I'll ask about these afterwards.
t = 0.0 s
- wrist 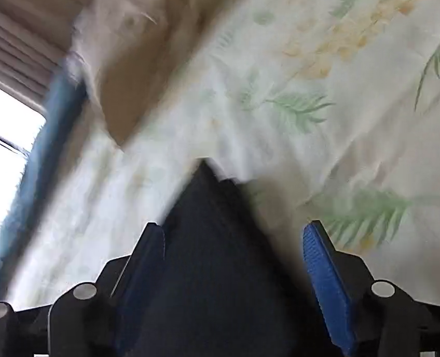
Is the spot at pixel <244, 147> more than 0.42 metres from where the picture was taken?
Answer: no
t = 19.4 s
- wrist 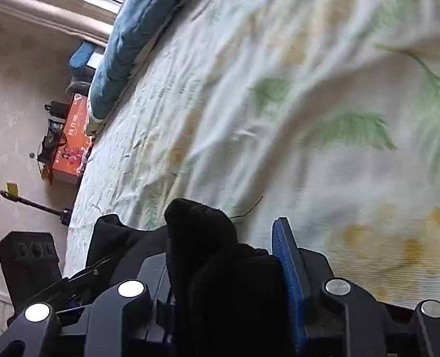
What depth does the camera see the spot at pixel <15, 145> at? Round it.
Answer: approx. 1.91 metres
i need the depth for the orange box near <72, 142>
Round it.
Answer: approx. 1.80 metres
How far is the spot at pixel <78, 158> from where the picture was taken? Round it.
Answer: approx. 1.80 metres
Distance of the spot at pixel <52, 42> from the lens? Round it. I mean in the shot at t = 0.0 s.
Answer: approx. 1.37 metres
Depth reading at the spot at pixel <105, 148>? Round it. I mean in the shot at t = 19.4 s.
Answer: approx. 0.91 metres
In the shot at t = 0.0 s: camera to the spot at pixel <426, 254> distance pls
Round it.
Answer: approx. 0.11 metres
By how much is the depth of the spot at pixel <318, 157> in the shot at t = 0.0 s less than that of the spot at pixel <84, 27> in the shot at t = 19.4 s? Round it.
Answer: 1.56 metres
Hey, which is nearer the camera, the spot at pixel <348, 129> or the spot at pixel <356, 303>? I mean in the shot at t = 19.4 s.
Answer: the spot at pixel <356, 303>
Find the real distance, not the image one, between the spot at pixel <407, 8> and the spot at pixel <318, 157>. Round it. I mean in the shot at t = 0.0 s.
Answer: approx. 0.12 metres
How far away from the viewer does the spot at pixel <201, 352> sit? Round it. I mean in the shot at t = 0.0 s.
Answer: approx. 0.18 metres
